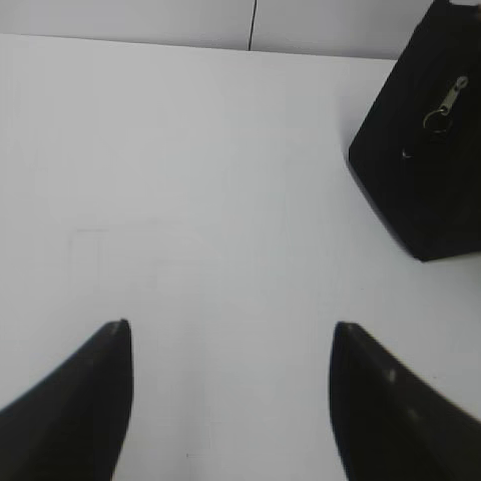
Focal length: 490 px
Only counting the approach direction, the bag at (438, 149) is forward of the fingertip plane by 0.303 meters.
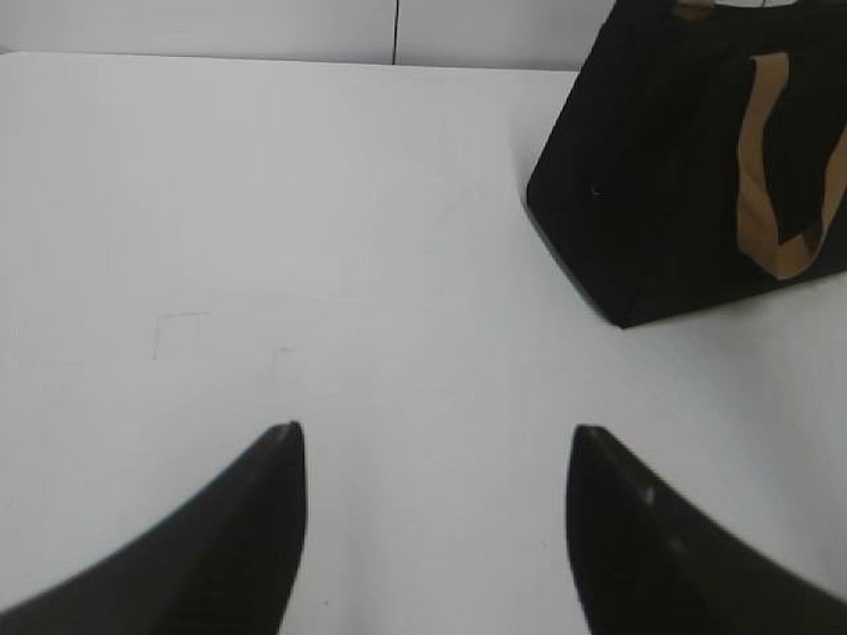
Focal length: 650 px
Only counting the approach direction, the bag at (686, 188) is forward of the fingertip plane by 0.284 meters.
